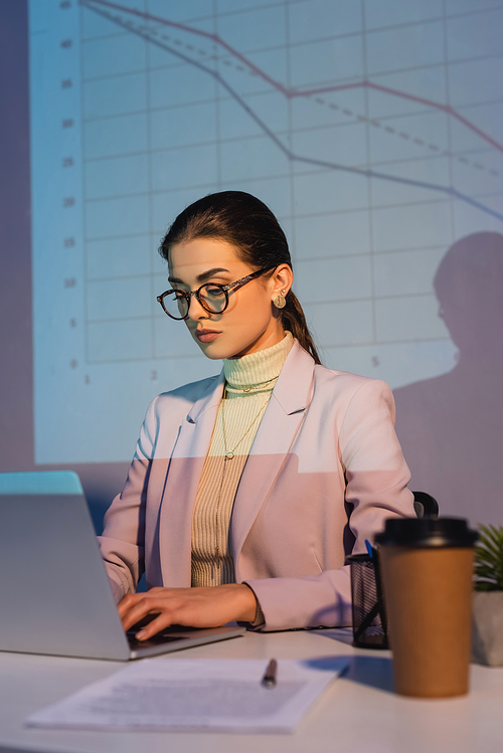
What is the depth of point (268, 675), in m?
0.607
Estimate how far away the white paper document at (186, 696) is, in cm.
58.1
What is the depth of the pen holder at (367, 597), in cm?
79.6
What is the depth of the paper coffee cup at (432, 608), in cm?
57.4
